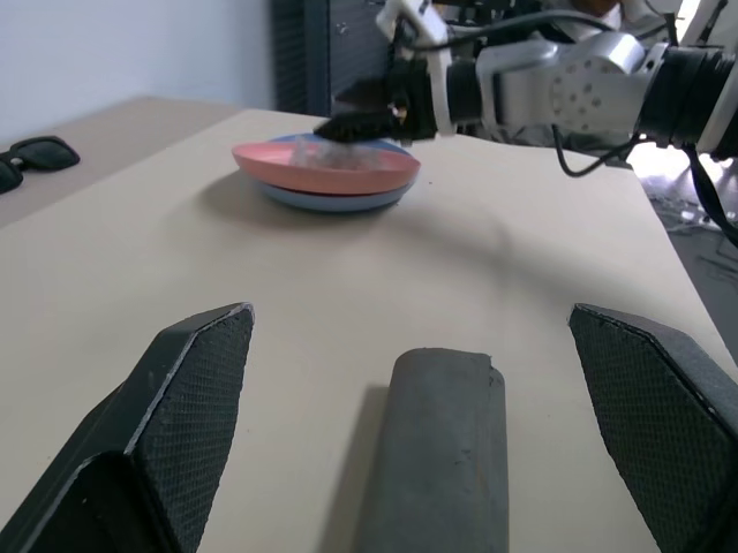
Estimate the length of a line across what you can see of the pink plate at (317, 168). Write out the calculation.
Physical size: about 16.8 cm
Edges: (238, 163), (414, 176)
Apparent size = sqrt((414 - 238)^2 + (176 - 163)^2) = 176 px
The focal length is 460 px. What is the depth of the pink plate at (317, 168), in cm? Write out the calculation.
Depth = focal length * physical size / apparent size = 460 * 16.8 / 176 = 43.9 cm
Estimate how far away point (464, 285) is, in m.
0.366
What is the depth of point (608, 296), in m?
0.367
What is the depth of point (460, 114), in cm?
37.5
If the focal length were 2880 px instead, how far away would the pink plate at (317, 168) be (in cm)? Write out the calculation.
Depth = focal length * physical size / apparent size = 2880 * 16.8 / 176 = 274.9 cm
